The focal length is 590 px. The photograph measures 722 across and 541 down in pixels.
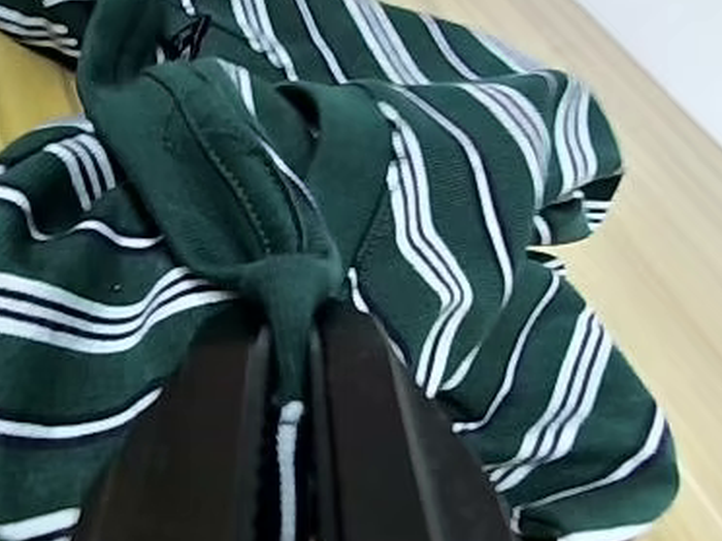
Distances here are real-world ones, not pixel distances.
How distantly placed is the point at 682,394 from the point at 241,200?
23.2 cm

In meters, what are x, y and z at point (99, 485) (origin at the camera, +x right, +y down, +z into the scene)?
(-0.028, 0.023, 0.060)

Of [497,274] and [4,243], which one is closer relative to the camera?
[4,243]

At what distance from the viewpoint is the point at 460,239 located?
0.128 metres

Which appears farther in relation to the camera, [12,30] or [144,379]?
[12,30]

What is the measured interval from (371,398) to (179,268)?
0.173 ft

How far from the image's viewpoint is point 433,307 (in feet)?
0.402

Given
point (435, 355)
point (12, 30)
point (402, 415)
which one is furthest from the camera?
point (12, 30)

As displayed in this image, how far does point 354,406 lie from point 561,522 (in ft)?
0.247

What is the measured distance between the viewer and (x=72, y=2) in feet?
0.537

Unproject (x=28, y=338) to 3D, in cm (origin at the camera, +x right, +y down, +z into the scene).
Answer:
(-5.6, 1.1, 9.4)

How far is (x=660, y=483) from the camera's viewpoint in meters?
0.136

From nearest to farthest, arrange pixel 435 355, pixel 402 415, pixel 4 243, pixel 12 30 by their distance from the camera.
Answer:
1. pixel 402 415
2. pixel 4 243
3. pixel 435 355
4. pixel 12 30

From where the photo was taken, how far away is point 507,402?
5.41 inches

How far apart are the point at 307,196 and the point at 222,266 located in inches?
0.82

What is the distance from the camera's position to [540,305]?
14.6 centimetres

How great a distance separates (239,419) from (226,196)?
0.053 meters

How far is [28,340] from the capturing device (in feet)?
0.307

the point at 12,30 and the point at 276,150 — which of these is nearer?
the point at 276,150

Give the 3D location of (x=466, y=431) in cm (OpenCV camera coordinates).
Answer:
(2.3, 3.6, 13.7)

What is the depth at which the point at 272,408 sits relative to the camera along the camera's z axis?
76 millimetres

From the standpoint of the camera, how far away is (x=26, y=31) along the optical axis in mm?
167

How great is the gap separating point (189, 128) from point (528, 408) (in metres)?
0.095
